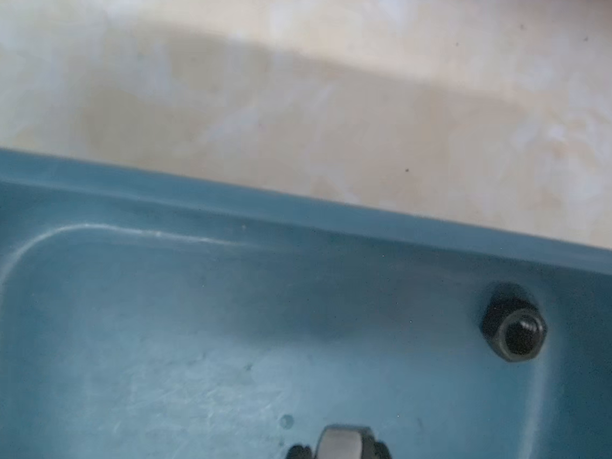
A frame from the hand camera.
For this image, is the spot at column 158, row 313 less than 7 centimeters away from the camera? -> No.
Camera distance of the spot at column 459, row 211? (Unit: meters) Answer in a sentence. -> From where the picture was taken, the spot at column 459, row 211 is about 0.141 meters away.
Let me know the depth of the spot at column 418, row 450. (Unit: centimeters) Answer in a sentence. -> Seen from the camera, the spot at column 418, row 450 lies at a depth of 15.0 centimeters.
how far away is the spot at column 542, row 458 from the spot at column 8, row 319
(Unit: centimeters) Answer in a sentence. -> distance from the spot at column 8, row 319 to the spot at column 542, row 458 is roughly 21.5 centimeters
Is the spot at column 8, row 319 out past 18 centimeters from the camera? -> No.
